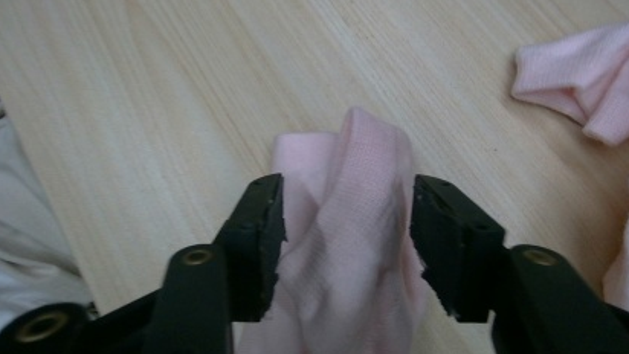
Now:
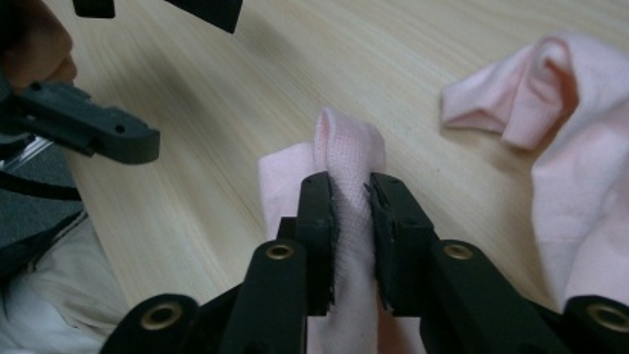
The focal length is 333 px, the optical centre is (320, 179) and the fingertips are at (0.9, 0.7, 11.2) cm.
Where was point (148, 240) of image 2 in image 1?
[107, 174]
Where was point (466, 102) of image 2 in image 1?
[555, 74]
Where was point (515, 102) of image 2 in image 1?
[612, 88]
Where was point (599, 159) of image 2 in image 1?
out of view
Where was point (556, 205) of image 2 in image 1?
out of view
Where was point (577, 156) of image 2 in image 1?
out of view
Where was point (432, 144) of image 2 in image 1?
[493, 115]
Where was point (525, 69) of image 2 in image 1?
out of view
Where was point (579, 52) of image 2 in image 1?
out of view
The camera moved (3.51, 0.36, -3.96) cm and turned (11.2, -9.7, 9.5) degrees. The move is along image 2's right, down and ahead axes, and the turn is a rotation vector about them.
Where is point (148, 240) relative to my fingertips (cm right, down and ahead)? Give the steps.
Same point in image 1: (107, 174)
Lens distortion: small
With the camera's turn undone = (107, 174) rotated by (-11.2, 9.7, -9.5) degrees = (182, 266)
Shift in x = 182 - 148 = 34 px
Pixels from centre = 182 - 320 = -138 px
Depth = (focal length × move right - pixels from centre × move ahead) / shift = (333 × 3.51 - (-138) × (-3.96)) / 34 = (1168.83 - 546.48) / 34 = 622.35 / 34 = 18.3 cm
Right of the camera = (x - centre x) × depth / focal length = (148 - 320) × 18.3 / 333 = -9.5 cm
Down from the camera = (y - centre y) × depth / focal length = (240 - 179) × 18.3 / 333 = 3.4 cm
From the fingertips = (right, down, depth) - fingertips = (-9.5, 3.4, 18.3) - (0.9, 0.7, 11.2) = (-10.4, 2.7, 7.1) cm
Between the fingers? no
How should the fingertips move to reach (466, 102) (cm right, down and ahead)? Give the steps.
Same point in image 1: (555, 74)
Lens distortion: small
With the camera's turn undone = (555, 74) rotated by (-11.2, 9.7, -9.5) degrees = (616, 88)
Shift in x = 616 - 466 = 150 px
Pixels from centre = 616 - 320 = 296 px
Depth = (focal length × move right - pixels from centre × move ahead) / shift = (333 × 3.51 - 296 × (-3.96)) / 150 = (1168.83 - (-1172.16)) / 150 = 2340.99 / 150 = 15.6 cm
Right of the camera = (x - centre x) × depth / focal length = (466 - 320) × 15.6 / 333 = 6.8 cm
Down from the camera = (y - centre y) × depth / focal length = (102 - 179) × 15.6 / 333 = -3.6 cm
From the fingertips = (right, down, depth) - fingertips = (6.8, -3.6, 15.6) - (0.9, 0.7, 11.2) = (5.9, -4.3, 4.4) cm
Between the fingers? no
